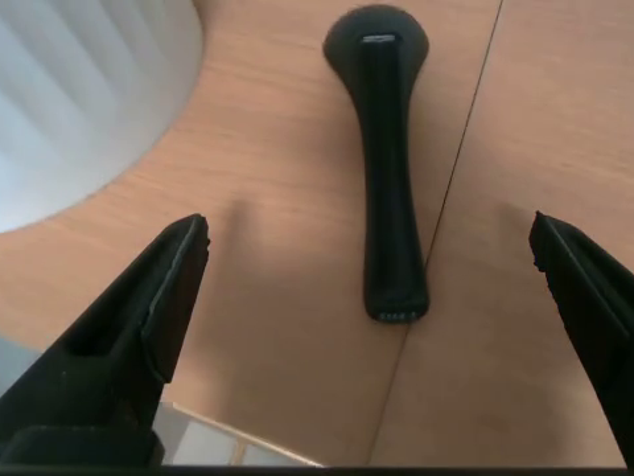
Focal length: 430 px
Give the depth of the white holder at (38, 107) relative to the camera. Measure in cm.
About 14.8 centimeters.

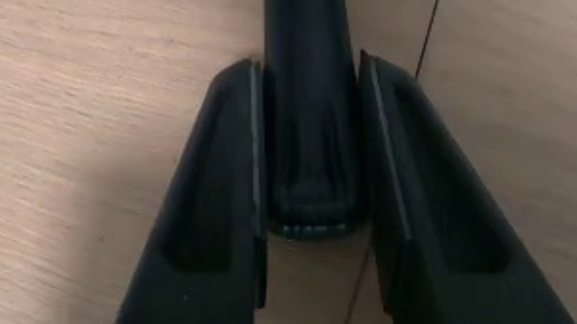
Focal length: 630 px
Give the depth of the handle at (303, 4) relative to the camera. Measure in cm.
About 13.7 centimeters.

